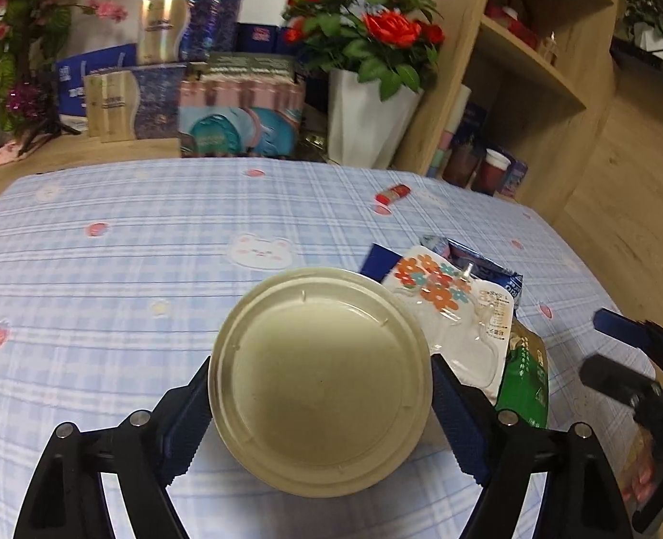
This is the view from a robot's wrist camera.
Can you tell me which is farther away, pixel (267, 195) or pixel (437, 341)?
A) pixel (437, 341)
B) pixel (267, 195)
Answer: B
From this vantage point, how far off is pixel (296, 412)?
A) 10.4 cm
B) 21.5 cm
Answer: A
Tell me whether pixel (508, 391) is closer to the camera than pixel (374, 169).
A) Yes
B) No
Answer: A
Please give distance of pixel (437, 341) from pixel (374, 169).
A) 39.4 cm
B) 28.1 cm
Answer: A
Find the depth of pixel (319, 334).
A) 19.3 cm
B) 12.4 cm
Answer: B
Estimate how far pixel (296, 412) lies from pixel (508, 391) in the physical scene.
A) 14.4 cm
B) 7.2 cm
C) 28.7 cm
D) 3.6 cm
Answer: A
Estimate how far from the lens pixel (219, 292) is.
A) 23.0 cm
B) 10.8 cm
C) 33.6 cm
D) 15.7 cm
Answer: A
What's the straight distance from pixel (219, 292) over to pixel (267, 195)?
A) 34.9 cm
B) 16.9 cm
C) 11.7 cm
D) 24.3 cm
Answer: B
